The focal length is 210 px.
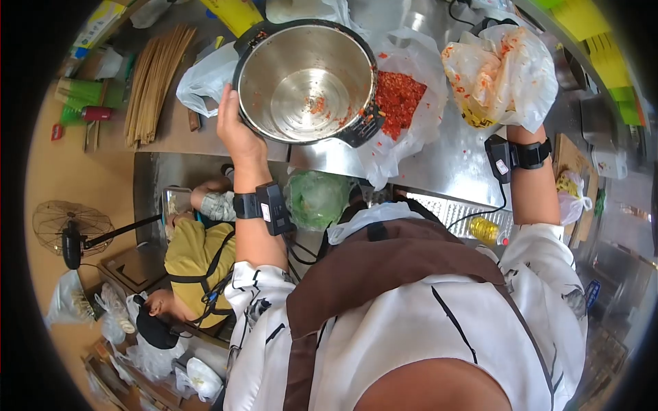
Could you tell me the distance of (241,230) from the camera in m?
0.29

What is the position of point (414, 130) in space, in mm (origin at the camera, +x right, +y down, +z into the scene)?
(120, -142, 361)

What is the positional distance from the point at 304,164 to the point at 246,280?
36.5cm

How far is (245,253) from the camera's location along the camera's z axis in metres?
0.29

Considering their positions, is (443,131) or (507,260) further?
(443,131)

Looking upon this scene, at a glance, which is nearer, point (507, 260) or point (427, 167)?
point (507, 260)

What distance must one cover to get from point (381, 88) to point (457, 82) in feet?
0.67

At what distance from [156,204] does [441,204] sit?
7.467 feet

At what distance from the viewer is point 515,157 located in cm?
22.6

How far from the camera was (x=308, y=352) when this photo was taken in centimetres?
15.7

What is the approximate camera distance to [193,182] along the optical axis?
1187 millimetres

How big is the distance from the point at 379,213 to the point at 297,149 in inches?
10.49

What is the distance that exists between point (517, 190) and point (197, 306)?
903 mm

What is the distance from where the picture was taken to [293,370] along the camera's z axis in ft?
0.46

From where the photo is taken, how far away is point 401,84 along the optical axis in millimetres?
373

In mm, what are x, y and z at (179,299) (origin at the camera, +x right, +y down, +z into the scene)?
(-599, 323, 512)

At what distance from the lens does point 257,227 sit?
0.947 ft

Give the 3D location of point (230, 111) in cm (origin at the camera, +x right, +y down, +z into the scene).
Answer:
(-15.9, -12.8, 22.8)

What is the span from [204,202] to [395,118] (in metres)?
0.91

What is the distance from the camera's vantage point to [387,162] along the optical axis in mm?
359
